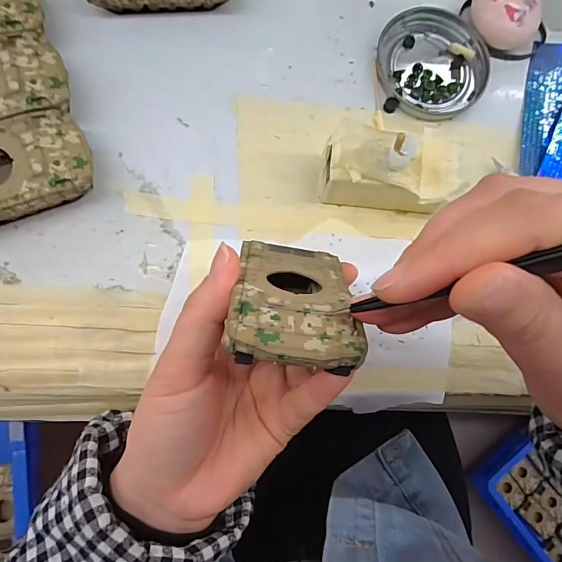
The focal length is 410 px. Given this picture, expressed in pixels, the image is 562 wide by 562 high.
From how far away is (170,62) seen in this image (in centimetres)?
30.2

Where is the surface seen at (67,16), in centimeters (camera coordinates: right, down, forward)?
(-13.4, -16.3, 29.5)

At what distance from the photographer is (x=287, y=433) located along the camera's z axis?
0.195 m

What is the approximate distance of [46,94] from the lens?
263mm

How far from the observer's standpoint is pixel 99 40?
0.298 metres

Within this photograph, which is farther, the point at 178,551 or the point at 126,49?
the point at 126,49

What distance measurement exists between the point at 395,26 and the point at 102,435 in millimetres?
329

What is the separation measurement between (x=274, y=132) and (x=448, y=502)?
382 millimetres

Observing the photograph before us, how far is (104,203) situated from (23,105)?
6.4 centimetres

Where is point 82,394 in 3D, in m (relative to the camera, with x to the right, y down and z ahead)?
(-0.115, 0.068, 0.238)

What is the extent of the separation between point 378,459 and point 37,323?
0.324 meters

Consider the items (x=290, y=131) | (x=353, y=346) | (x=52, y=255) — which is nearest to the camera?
(x=353, y=346)

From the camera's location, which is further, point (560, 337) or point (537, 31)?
point (537, 31)

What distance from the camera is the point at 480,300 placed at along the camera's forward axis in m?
0.098

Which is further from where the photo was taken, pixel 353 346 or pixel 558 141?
pixel 558 141

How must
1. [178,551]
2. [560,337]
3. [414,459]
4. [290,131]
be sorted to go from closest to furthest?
1. [560,337]
2. [178,551]
3. [290,131]
4. [414,459]

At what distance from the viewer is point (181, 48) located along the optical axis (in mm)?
305

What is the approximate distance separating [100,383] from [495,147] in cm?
30.2

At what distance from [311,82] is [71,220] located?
0.184 m

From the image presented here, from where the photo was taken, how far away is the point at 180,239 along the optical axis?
26.9 cm

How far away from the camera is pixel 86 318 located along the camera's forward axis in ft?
0.810

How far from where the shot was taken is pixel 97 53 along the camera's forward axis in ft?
0.968

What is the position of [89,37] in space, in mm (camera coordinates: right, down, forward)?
(-122, -153, 297)
